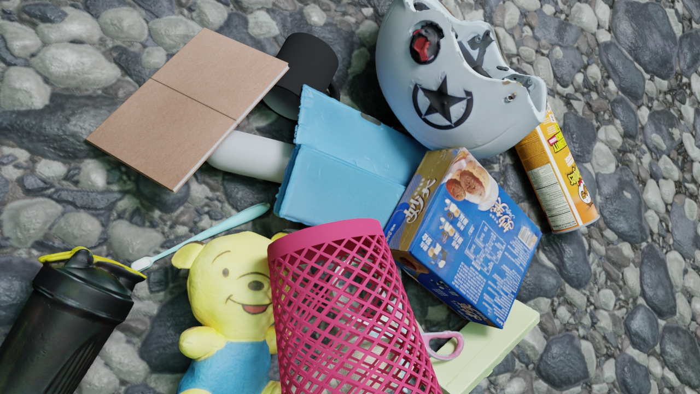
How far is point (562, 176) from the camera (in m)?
0.768
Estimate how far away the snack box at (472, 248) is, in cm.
66.4
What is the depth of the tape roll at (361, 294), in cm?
65.5
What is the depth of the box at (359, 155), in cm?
64.2
